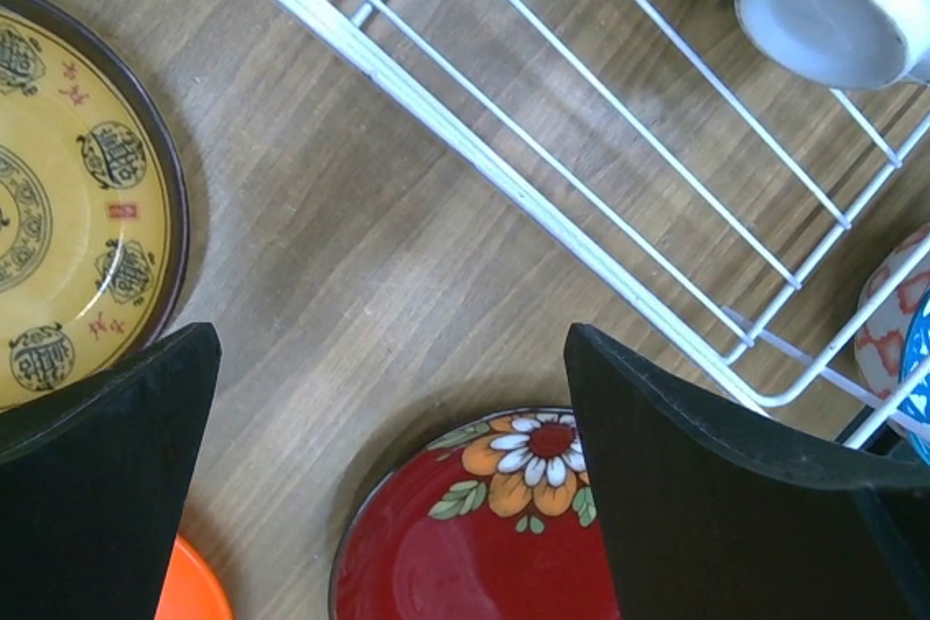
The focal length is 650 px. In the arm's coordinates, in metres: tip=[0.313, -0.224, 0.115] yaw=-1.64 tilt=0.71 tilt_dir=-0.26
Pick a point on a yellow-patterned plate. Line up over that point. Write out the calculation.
Yellow-patterned plate: at (4, 201)
Spot straight below the gripper: (360, 262)
Offset right in the picture: about -0.120 m
Offset up in the picture: about 0.026 m
Picture right, in the arm's axes = (cos(yaw), sin(yaw)) = (cos(-1.64), sin(-1.64)) = (-0.069, -0.998)
Picture up, in the arm's axes = (-sin(yaw), cos(yaw)) = (0.998, -0.069)
Move = offset right * picture right + offset up * picture up = -0.120 * (-0.069, -0.998) + 0.026 * (0.998, -0.069) = (0.034, 0.118) m
Target = tip + move = (0.313, -0.224) + (0.034, 0.118) = (0.347, -0.106) m
Distance to move = sqrt(0.034^2 + 0.118^2) = 0.123 m
Already lined up (within 0.02 m)? 0.123 >= 0.02, so no
